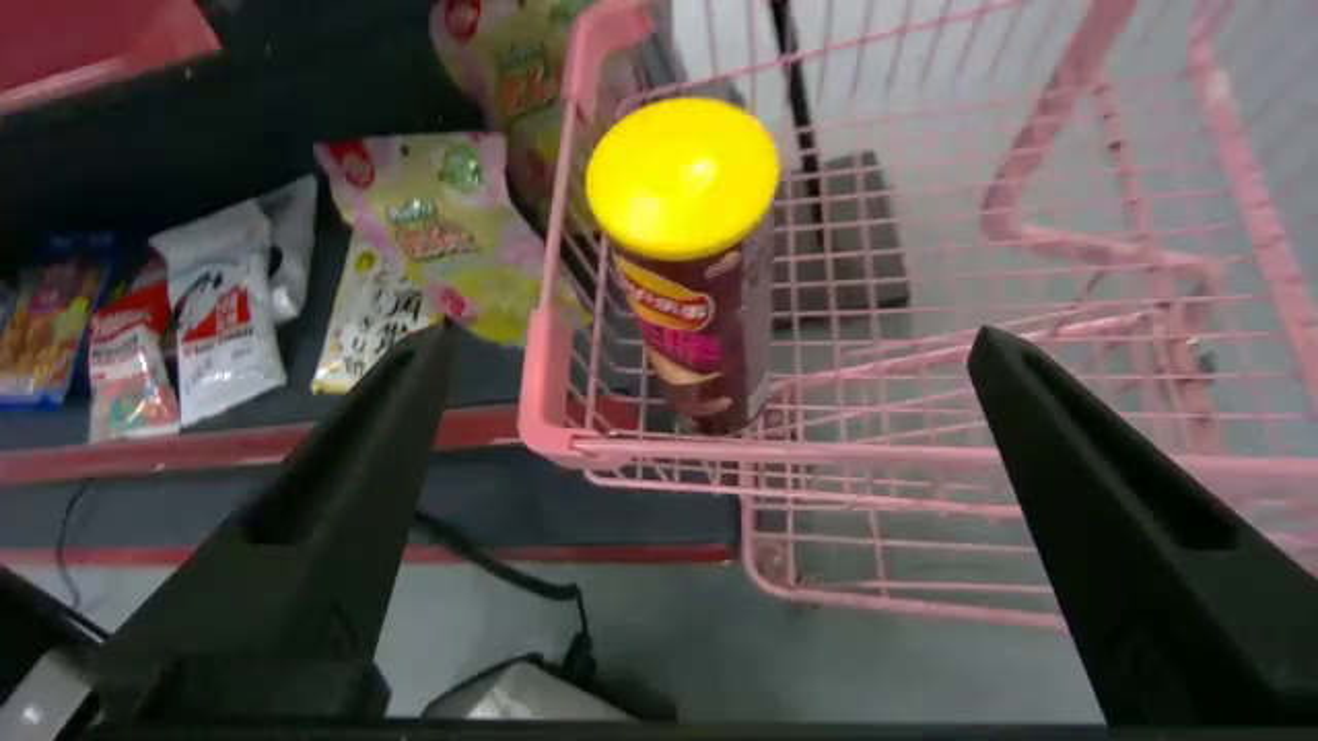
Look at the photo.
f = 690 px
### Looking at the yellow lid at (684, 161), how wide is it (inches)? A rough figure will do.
3 in.

